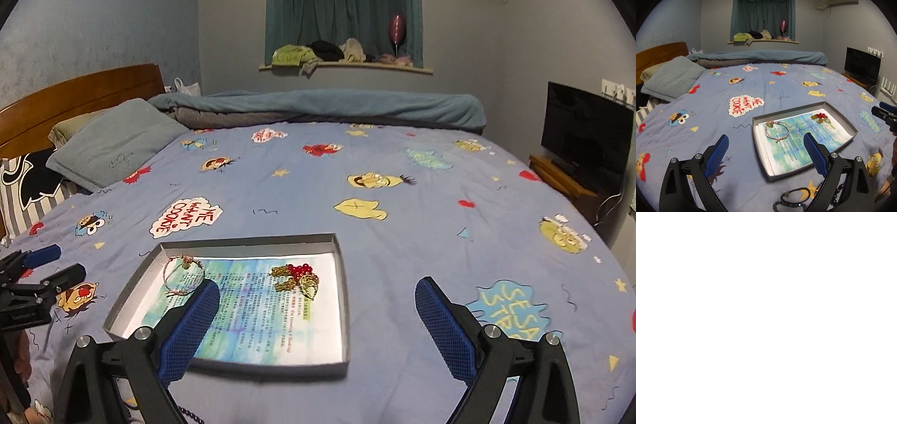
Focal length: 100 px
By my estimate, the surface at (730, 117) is 34.7 cm from the camera.
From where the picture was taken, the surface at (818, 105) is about 35.8 cm away.
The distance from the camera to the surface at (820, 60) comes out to 107.8 cm.
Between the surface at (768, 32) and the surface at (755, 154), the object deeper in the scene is the surface at (768, 32).
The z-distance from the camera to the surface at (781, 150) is 23.8 cm.
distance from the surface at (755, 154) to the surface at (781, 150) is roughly 6.7 cm
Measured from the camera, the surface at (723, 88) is 54.8 cm away.
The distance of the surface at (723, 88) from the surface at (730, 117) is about 27.6 cm.
